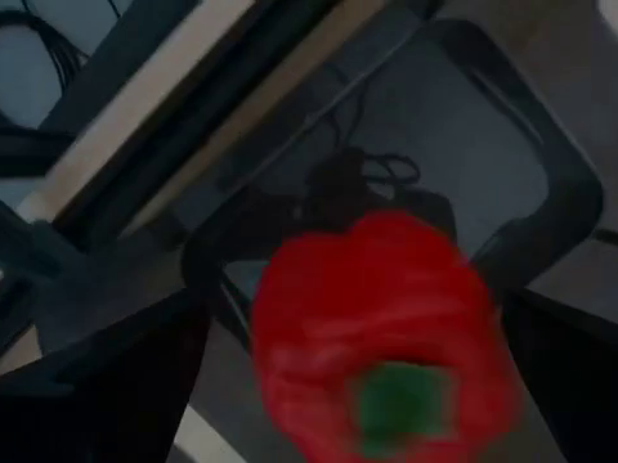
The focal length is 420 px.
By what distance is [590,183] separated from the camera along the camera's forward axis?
18.0 cm

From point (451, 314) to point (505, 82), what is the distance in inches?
4.96

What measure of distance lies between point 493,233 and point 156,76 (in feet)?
0.532

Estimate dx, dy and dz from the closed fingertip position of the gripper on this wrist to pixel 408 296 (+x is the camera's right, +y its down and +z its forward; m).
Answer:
(0.009, -0.005, -0.011)

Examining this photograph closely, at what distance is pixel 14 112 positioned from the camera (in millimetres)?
1084

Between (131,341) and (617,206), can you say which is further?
(617,206)

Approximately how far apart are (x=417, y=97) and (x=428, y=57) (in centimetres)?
1.7

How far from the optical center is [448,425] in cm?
9.5

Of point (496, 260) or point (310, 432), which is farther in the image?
point (496, 260)

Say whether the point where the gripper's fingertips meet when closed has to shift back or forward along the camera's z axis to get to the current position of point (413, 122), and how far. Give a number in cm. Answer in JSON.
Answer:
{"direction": "forward", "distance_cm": 7.3}

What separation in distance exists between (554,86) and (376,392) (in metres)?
0.156

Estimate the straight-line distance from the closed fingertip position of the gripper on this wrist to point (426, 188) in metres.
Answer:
0.095

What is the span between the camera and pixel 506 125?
179 millimetres

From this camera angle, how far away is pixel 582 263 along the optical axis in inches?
7.30

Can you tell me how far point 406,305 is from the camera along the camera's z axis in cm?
9.7

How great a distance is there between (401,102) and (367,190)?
1.62 inches

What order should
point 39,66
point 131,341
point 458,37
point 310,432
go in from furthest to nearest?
point 39,66
point 458,37
point 310,432
point 131,341

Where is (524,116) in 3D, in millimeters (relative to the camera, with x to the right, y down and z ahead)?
(94, -50, 178)

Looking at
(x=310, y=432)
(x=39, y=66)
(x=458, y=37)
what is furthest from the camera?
(x=39, y=66)

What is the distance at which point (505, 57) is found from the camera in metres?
0.175

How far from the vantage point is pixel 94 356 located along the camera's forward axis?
69 millimetres

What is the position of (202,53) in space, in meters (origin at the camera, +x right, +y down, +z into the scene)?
(-0.043, -0.073, 0.172)

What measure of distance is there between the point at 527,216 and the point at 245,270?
132mm

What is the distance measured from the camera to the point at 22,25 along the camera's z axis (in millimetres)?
1038

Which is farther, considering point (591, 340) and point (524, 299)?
point (524, 299)

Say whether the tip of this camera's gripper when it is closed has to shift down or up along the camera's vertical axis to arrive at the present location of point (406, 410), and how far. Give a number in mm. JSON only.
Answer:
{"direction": "down", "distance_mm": 21}

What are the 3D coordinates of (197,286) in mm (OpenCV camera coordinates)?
(-53, 26, 200)
